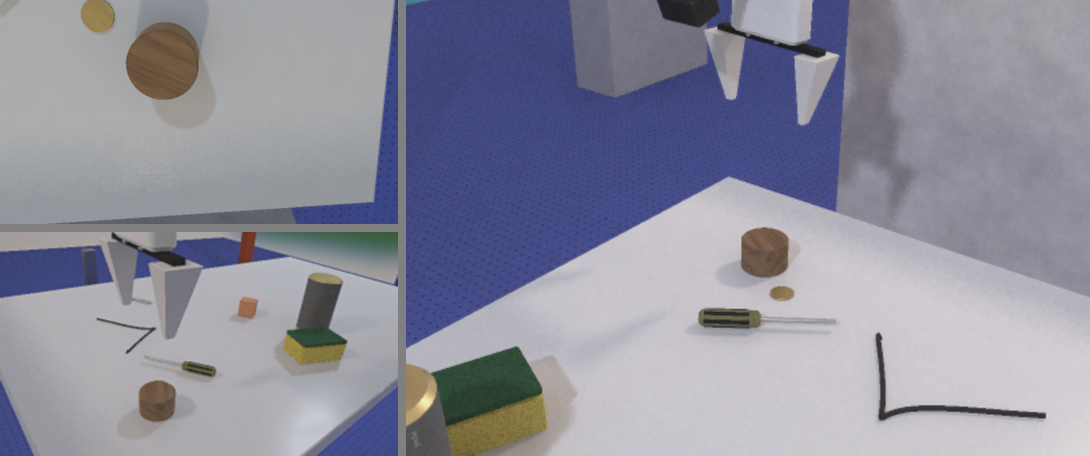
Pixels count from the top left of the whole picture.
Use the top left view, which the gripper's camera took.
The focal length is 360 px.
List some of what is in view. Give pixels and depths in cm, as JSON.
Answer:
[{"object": "cylinder", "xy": [162, 61], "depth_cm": 23.1}, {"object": "coin", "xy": [97, 15], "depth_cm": 24.8}]

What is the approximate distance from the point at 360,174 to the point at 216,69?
0.15 meters

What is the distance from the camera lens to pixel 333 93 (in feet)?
0.89

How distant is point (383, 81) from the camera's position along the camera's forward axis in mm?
268

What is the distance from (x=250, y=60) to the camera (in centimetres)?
26.2

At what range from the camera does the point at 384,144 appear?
120.8cm

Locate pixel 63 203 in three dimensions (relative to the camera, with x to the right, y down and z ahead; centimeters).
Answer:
(-11.6, 7.8, 31.4)

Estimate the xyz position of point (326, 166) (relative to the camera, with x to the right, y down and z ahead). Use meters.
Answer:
(0.105, 0.044, 0.297)

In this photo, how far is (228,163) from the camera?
0.30 m

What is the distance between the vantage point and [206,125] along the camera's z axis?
0.28m

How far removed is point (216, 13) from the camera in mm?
249

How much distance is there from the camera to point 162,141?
0.29 m

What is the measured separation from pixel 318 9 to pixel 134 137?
16.7 centimetres
